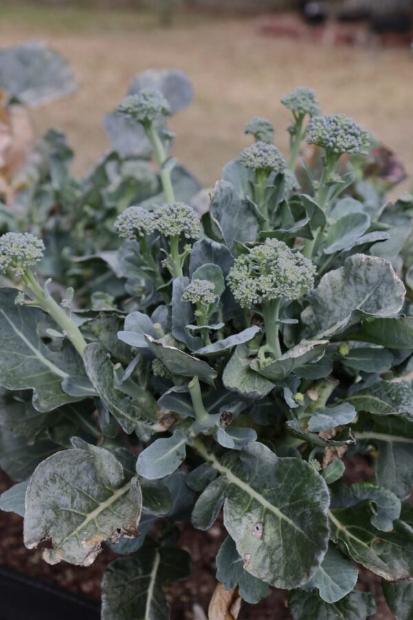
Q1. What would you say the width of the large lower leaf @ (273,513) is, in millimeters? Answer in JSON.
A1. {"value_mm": 71}

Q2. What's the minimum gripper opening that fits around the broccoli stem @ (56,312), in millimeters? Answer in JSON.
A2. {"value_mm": 10}

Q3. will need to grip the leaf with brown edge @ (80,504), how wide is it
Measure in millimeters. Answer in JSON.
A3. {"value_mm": 85}

